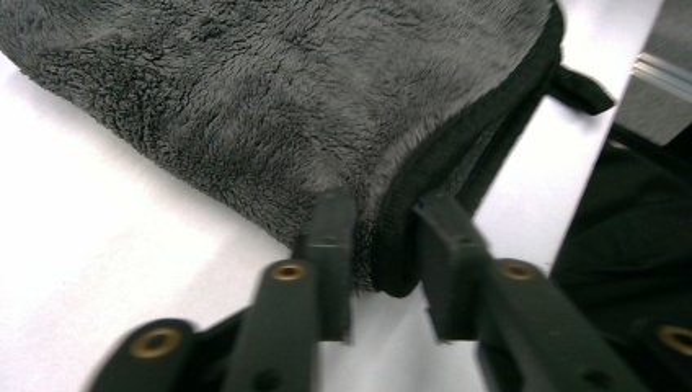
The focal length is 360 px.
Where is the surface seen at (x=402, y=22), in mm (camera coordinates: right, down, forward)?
(23, -72, 146)

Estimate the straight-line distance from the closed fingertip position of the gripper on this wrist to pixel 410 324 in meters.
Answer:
0.041

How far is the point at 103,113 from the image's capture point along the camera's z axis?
0.121 meters

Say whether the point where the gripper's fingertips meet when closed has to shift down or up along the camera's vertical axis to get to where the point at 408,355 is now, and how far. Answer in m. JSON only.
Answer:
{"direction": "down", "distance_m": 0.047}

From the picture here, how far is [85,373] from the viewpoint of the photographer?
0.115 m

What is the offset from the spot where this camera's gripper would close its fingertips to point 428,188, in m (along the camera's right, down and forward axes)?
(0.013, -0.010, -0.017)

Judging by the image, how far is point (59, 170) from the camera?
13.9cm

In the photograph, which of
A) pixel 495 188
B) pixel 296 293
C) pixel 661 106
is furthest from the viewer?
pixel 661 106

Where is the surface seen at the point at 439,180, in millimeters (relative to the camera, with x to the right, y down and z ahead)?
(26, -4, 100)

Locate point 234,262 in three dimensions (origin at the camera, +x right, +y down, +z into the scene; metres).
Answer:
(-0.041, 0.024, 0.129)

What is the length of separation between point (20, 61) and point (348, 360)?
0.152 meters

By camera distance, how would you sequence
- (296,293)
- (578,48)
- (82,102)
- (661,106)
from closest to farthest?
(296,293) → (82,102) → (578,48) → (661,106)

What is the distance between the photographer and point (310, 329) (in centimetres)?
5.6

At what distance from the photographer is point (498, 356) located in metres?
0.066

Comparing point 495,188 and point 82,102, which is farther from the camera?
point 495,188

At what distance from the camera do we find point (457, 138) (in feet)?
0.334

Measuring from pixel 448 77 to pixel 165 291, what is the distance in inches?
5.08

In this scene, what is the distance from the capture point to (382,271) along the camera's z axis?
0.095 metres

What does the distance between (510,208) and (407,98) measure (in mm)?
62

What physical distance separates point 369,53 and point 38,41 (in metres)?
0.116

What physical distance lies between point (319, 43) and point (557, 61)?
101 mm

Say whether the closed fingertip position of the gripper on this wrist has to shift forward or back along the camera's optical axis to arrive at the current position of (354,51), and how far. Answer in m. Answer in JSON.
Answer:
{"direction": "forward", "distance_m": 0.027}

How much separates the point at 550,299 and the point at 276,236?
74mm

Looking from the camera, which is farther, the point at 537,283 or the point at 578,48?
the point at 578,48

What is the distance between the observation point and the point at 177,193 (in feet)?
0.453

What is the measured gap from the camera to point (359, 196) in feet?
0.324

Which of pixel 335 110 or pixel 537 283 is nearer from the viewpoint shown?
pixel 537 283
